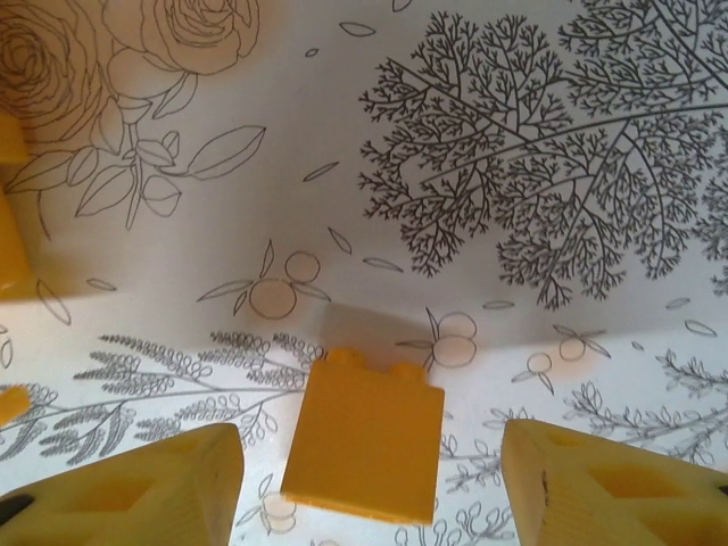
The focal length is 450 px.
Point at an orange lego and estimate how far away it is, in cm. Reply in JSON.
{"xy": [365, 449], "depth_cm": 9.8}
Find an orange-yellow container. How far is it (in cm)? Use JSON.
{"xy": [14, 261], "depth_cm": 10.5}
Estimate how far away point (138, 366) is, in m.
0.115
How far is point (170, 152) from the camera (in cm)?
10.4
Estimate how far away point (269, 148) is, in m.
0.104
